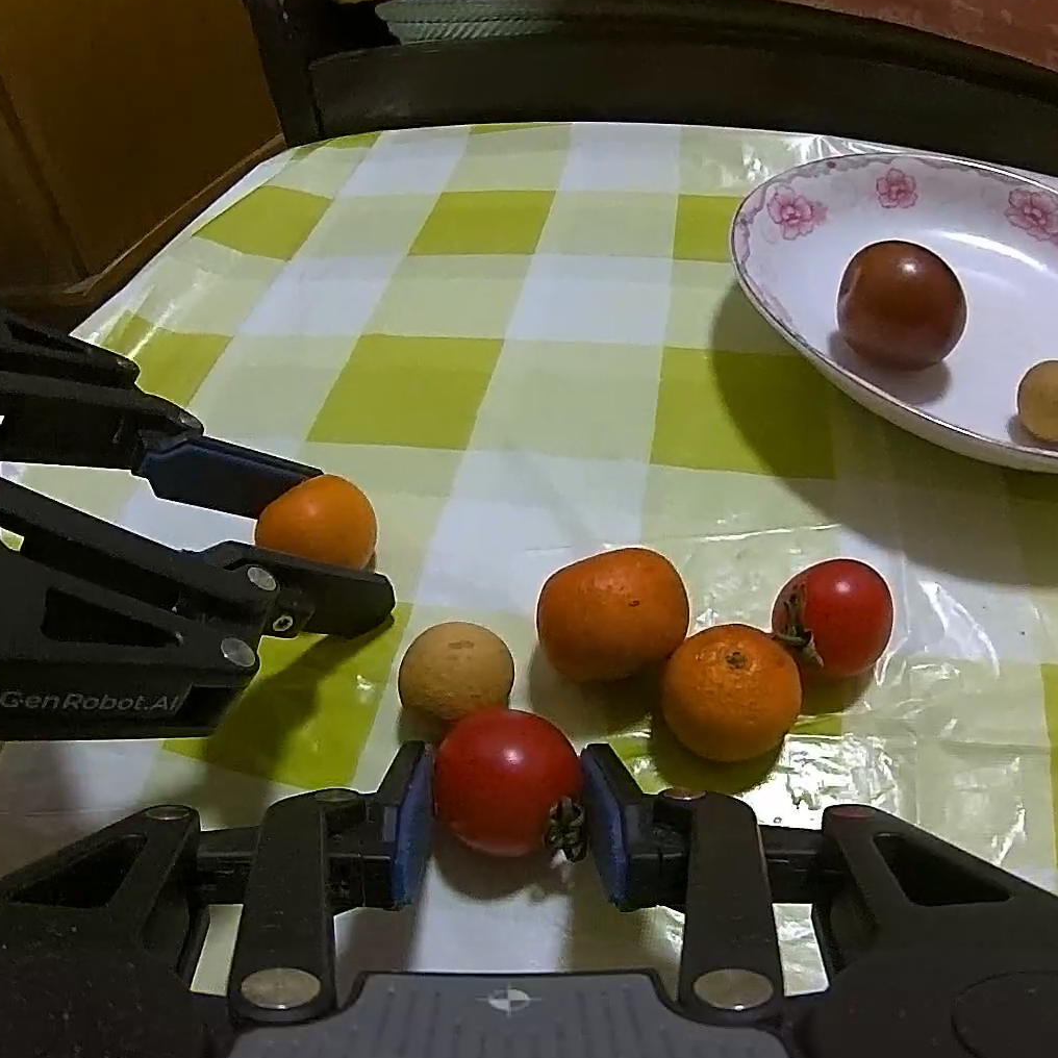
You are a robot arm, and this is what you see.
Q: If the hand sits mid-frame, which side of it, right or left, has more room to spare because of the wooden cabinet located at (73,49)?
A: Right.
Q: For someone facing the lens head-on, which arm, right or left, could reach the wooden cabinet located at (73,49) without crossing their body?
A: Right.
